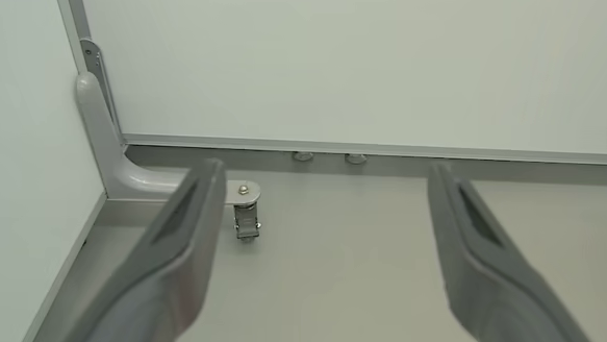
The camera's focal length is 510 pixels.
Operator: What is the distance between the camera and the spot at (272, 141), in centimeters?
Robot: approx. 78.1 centimeters
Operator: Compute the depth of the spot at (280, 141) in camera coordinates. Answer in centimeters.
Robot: approx. 78.0 centimeters
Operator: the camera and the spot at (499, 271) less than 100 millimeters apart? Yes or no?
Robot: yes
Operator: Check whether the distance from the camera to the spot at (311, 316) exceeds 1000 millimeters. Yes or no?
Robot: no
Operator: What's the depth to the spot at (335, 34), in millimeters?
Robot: approx. 667 millimeters
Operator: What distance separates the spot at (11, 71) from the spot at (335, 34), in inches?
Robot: approx. 15.0 inches
